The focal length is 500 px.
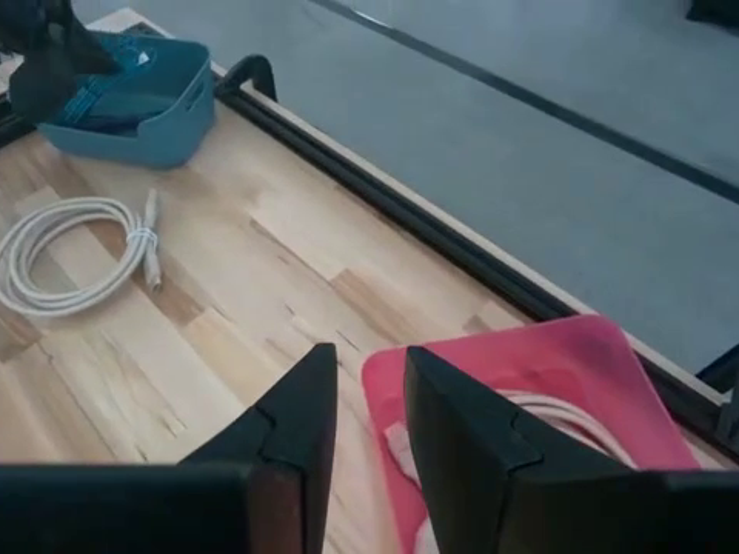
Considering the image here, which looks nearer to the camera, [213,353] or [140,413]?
[140,413]

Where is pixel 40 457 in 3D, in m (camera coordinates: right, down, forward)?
(-0.257, 0.142, 0.365)

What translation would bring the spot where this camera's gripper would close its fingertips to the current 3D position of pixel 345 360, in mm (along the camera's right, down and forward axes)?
(-22, 52, 311)

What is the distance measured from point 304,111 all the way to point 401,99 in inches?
15.77

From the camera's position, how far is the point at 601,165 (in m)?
1.84

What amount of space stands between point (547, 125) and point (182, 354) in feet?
6.14

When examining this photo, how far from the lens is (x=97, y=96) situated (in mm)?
604

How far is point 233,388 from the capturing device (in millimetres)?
404

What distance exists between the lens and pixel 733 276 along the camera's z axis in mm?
1569

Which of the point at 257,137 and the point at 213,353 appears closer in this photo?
the point at 213,353

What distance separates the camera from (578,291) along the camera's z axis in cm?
152.2

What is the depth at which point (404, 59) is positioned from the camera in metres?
2.23

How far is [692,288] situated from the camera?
154.0cm

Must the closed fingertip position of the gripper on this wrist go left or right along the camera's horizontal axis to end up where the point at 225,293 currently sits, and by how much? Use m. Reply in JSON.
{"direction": "left", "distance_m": 0.135}

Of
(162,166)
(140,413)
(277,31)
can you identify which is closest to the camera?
(140,413)

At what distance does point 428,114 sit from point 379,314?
5.608 feet

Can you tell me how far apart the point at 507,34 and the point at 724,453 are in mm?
2354

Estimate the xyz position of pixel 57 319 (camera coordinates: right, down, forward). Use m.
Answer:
(-0.289, 0.039, 0.436)

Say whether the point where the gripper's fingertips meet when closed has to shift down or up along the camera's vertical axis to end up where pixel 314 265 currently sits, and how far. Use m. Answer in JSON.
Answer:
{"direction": "up", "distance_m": 0.030}

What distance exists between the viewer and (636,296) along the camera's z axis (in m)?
1.52

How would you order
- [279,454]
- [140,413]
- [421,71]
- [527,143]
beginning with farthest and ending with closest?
1. [421,71]
2. [527,143]
3. [140,413]
4. [279,454]

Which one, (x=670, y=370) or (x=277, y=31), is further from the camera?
(x=277, y=31)

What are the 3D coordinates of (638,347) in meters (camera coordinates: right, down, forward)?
(0.217, 0.057, 0.424)

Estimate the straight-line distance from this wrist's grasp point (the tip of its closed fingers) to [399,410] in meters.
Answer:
0.29

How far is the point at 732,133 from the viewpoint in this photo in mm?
1944

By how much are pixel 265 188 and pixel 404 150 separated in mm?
1416

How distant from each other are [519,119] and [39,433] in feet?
6.45
